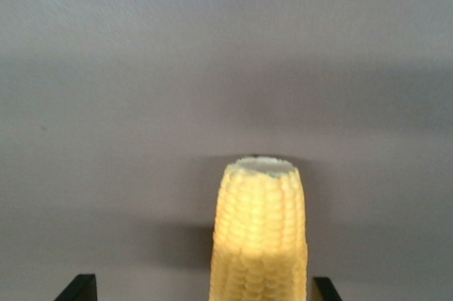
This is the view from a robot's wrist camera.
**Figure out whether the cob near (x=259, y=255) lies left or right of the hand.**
right

